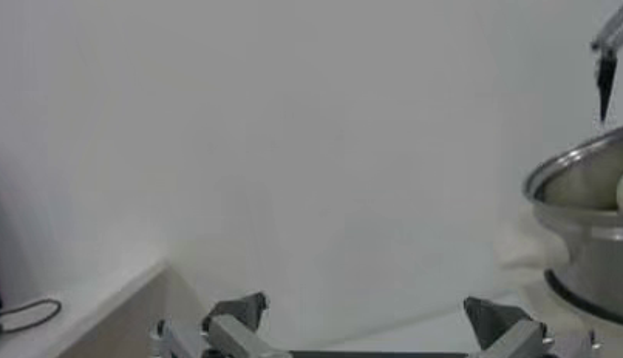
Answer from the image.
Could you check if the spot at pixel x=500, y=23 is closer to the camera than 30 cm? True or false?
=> false
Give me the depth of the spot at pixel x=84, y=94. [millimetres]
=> 769 mm
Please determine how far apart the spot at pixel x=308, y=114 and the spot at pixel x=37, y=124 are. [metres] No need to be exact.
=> 0.41 m
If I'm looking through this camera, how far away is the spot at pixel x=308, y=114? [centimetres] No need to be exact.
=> 72 cm
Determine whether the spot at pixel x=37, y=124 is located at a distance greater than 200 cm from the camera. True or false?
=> false
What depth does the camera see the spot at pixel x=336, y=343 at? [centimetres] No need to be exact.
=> 74 cm
